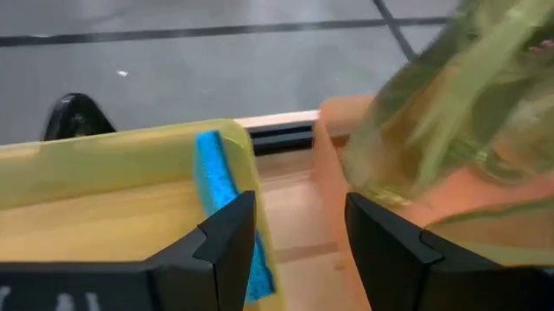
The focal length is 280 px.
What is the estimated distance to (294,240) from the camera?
0.734ft

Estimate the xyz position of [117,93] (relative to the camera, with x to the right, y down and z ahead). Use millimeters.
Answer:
(-764, -299, 1362)

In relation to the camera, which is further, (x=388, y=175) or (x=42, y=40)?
(x=42, y=40)

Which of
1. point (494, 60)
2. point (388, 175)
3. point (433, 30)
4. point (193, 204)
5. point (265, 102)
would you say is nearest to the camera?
point (494, 60)

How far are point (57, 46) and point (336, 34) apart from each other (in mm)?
1524

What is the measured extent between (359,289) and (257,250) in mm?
102

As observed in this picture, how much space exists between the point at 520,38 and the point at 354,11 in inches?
78.56

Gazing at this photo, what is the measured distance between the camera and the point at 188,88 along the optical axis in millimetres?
1406

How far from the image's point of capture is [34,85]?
1.34m

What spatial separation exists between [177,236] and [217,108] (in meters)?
1.19

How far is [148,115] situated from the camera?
1.31 meters

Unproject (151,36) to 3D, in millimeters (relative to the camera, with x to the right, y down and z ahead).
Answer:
(-696, -660, 1570)

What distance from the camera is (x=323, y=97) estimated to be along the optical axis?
56.40 inches

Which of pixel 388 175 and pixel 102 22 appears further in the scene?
pixel 102 22

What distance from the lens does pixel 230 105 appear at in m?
1.37

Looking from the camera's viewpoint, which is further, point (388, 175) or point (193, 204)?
point (193, 204)

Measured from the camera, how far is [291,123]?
0.26 m

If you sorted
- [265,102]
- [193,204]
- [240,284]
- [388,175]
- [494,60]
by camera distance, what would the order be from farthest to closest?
[265,102] → [193,204] → [388,175] → [494,60] → [240,284]

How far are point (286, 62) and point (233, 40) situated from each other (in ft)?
1.09

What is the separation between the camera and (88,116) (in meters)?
0.24

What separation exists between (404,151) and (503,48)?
0.239ft

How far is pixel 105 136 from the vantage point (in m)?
0.18

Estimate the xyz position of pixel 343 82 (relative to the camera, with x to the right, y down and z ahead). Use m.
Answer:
(0.350, -0.385, 1.498)
